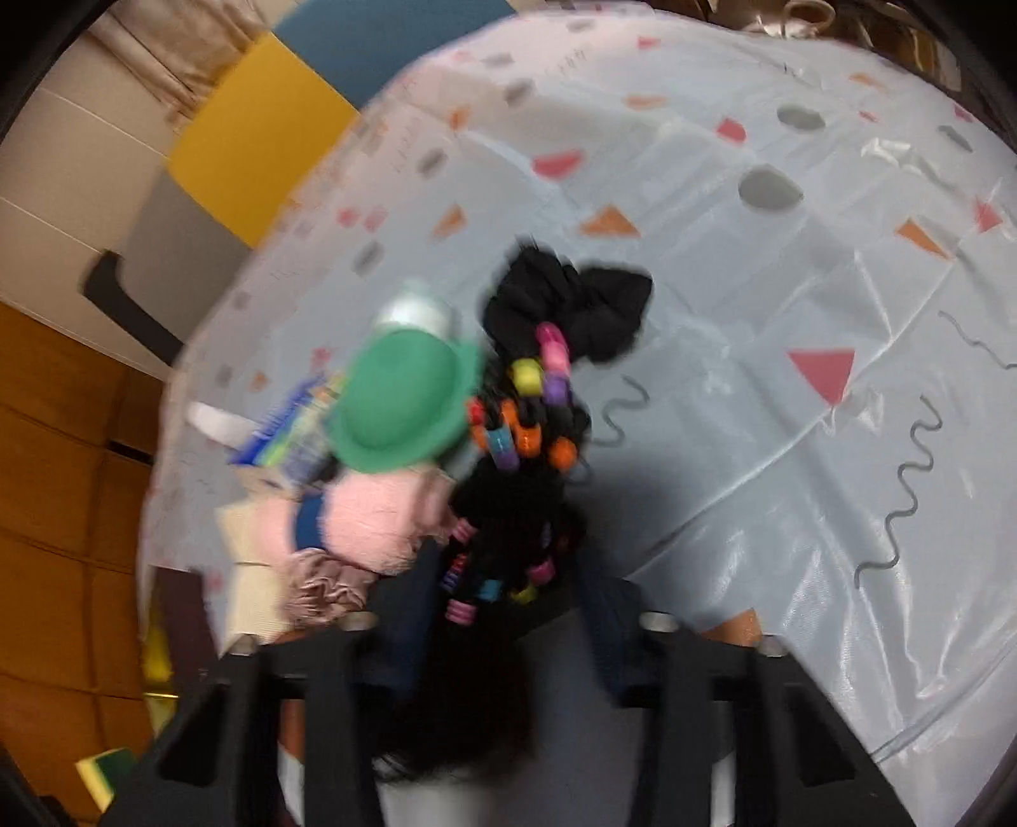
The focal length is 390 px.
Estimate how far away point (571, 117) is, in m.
0.177
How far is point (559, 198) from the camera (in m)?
0.180
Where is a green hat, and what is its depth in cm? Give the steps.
Position in the image: (400, 409)
Endpoints: (383, 471), (425, 330)
Apparent size = √((425 - 383)² + (471 - 330)²) = 147 px
Physical size ≈ 5.9 cm
Distance from the camera = focal length · physical size / apparent size = 390 · 5.9 / 147 = 15.7 cm
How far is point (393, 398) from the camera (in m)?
0.149
